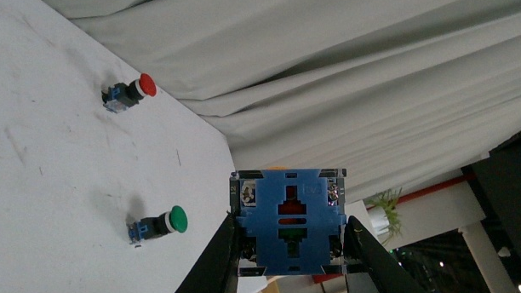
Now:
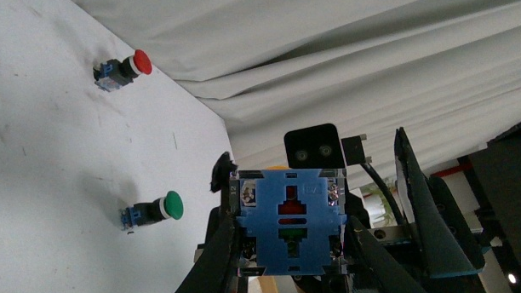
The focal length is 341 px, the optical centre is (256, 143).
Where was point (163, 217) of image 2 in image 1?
[169, 231]
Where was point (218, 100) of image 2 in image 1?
[219, 117]
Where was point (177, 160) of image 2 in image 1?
[181, 176]
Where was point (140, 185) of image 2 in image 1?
[147, 200]
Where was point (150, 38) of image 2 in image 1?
[154, 61]
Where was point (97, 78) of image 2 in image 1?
[105, 101]
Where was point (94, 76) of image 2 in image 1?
[103, 99]
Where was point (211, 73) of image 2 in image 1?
[213, 92]
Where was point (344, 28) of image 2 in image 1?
[339, 46]
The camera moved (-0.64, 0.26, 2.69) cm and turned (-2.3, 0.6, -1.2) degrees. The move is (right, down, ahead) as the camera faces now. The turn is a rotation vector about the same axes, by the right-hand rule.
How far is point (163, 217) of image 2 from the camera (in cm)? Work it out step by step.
In image 1: (169, 231)
Lens distortion: small
Corrected for the turn = (169, 231) rotated by (2.3, -0.6, 1.2) degrees = (164, 215)
Shift in y = 215 - 217 = -2 px, too small to triangulate
Depth ~ 42.6 cm
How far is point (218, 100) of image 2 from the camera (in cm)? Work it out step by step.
In image 1: (219, 117)
Lens distortion: small
Corrected for the turn = (219, 117) rotated by (2.3, -0.6, 1.2) degrees = (216, 102)
Shift in x = 216 - 218 = -2 px, too small to triangulate
Depth ~ 86.3 cm
